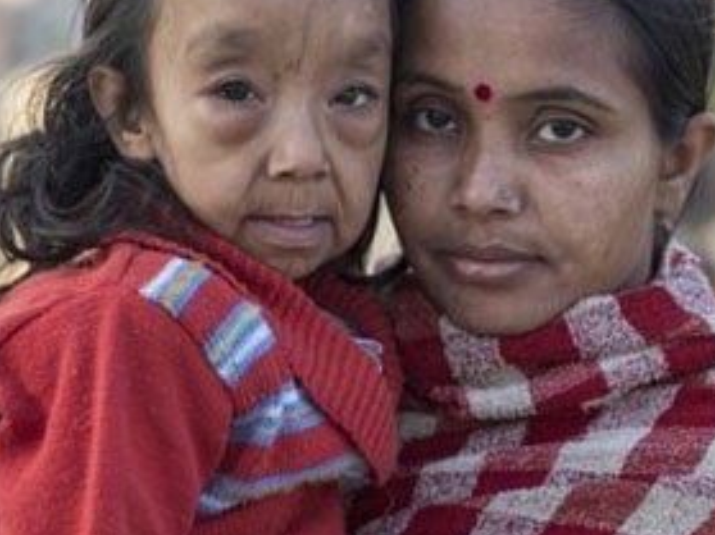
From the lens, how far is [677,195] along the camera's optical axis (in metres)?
1.94

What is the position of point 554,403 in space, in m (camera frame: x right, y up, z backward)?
(0.18, -0.12, -1.79)

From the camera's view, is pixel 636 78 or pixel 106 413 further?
pixel 636 78

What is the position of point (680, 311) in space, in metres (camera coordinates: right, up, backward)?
(0.30, -0.04, -1.81)

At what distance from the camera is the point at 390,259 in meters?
2.00

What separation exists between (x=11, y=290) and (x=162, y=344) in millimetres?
235

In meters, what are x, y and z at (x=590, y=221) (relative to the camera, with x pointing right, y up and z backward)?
(0.21, 0.04, -1.80)

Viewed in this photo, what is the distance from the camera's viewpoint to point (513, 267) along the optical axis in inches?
71.6

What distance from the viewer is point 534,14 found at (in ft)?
5.82

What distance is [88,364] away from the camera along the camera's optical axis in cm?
147

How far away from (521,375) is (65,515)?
0.54 metres

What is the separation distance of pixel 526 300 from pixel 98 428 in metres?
0.53

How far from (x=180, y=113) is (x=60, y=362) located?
0.28m

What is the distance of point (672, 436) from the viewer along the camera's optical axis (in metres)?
1.77

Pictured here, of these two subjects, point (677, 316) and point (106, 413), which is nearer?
point (106, 413)

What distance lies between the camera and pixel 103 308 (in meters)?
1.49

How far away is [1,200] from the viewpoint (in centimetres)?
178

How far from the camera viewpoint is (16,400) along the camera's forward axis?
58.9 inches

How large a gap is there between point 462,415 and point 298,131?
1.17 feet

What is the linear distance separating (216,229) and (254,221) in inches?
1.3
